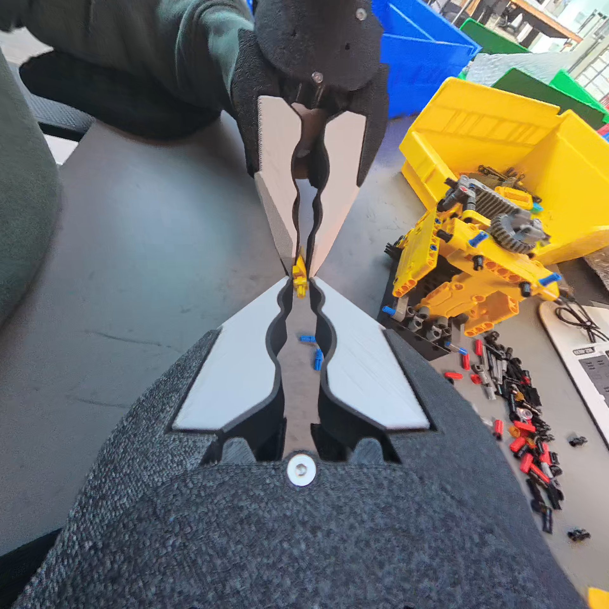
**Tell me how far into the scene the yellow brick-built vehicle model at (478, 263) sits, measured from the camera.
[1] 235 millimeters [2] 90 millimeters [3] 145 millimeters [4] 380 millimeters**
3

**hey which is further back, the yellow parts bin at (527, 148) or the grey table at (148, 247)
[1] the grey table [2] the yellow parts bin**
2

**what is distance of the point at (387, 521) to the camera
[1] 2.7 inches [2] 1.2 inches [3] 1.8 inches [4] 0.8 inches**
3

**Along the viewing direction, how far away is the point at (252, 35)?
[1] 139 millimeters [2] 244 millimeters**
1

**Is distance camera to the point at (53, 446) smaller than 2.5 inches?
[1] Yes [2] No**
2

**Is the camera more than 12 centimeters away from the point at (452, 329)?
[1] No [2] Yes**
2

